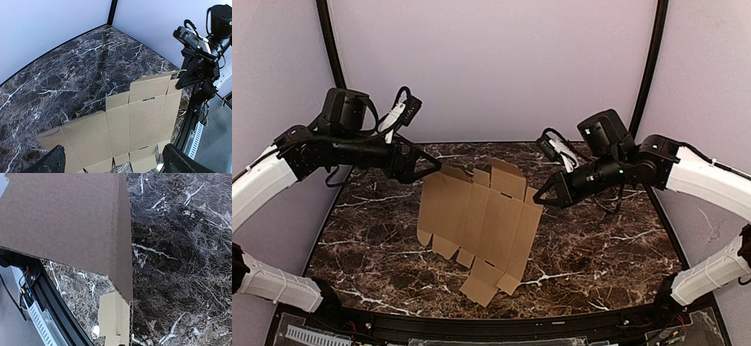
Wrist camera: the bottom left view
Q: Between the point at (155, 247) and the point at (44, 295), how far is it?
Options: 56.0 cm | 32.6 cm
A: 32.6 cm
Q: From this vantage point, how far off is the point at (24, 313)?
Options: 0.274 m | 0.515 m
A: 0.515 m
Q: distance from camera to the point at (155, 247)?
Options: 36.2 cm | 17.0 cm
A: 36.2 cm
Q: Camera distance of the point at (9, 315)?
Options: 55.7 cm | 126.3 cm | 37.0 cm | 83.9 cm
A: 55.7 cm
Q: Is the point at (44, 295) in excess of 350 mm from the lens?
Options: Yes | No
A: Yes
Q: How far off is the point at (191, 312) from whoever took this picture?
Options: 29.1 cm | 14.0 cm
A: 29.1 cm
